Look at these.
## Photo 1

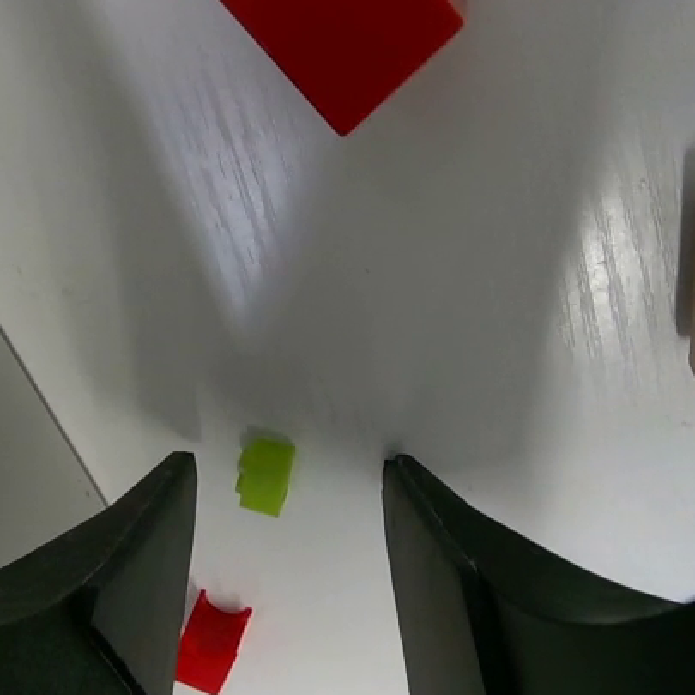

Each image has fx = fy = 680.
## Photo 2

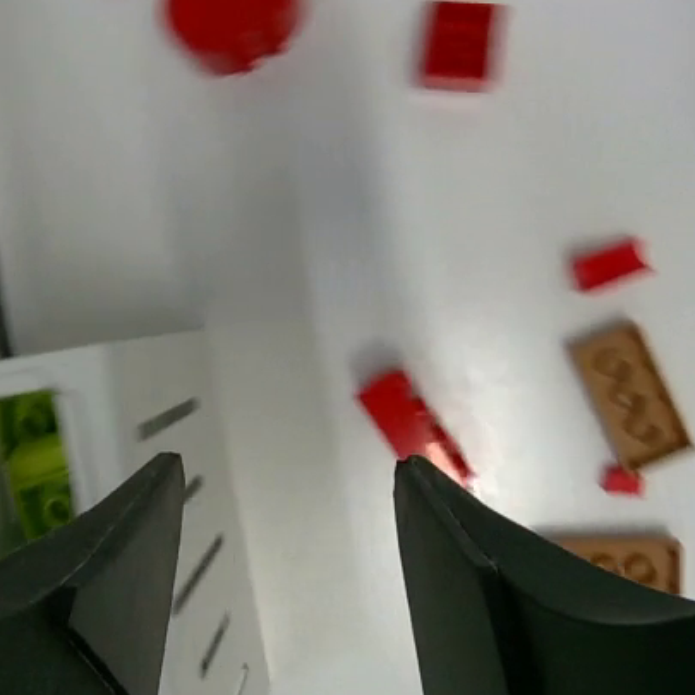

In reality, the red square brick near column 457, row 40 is 3.1 centimeters wide.
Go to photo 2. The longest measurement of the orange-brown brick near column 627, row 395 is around 6.5 centimeters.
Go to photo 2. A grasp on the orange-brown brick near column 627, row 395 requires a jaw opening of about 3.2 centimeters.
